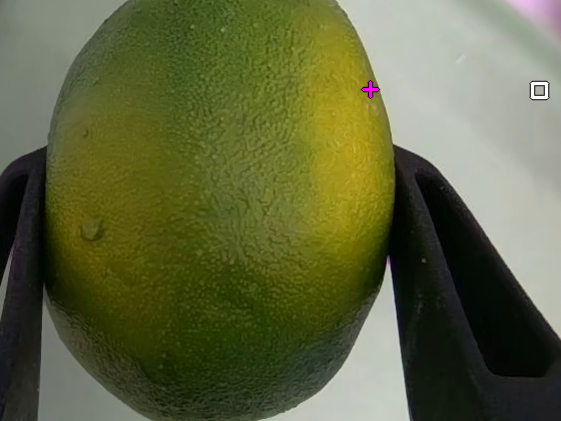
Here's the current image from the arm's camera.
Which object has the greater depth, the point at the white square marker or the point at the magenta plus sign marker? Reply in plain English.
That's the point at the white square marker.
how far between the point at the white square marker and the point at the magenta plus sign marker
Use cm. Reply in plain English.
Just about 17.0 centimetres.
